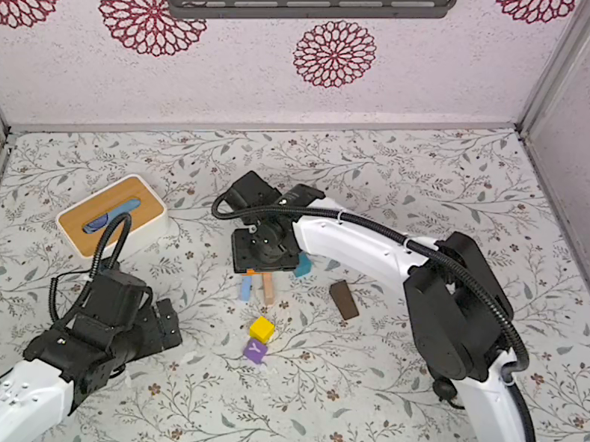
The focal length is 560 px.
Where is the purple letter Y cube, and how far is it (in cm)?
(254, 350), 90.3 cm
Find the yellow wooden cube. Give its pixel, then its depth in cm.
(262, 330), 92.1 cm
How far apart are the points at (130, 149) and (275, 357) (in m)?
0.550
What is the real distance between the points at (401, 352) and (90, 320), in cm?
52.8
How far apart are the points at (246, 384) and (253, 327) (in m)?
0.092
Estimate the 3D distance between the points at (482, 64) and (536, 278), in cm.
45.1
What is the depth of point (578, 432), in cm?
83.7
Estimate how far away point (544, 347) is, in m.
0.918
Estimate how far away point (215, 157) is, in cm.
118.8
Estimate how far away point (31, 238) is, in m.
1.055
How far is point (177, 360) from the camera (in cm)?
90.6
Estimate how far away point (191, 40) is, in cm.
111.3
